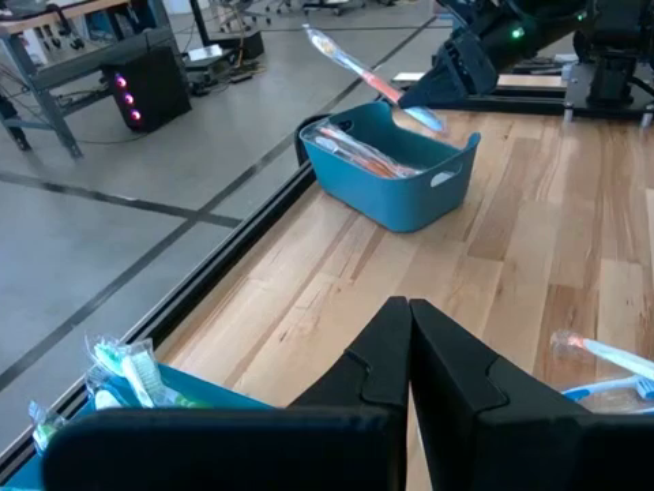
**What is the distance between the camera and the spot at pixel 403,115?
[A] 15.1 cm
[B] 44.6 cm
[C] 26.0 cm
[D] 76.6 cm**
D

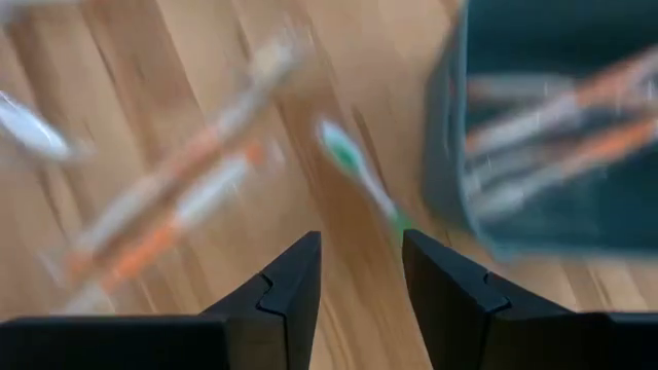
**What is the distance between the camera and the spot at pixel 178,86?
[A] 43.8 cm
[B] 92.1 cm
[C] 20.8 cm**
C

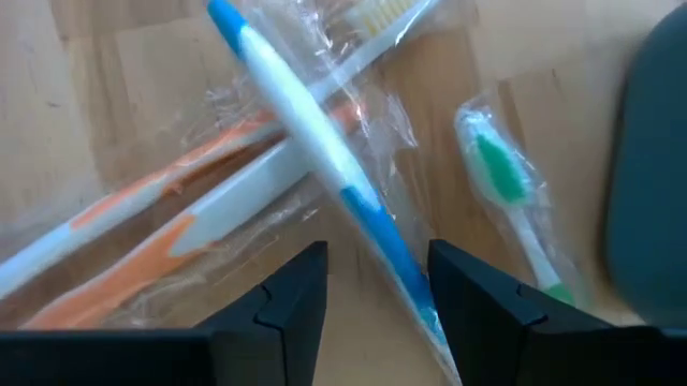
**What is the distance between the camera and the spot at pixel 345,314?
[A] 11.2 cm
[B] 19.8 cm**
A

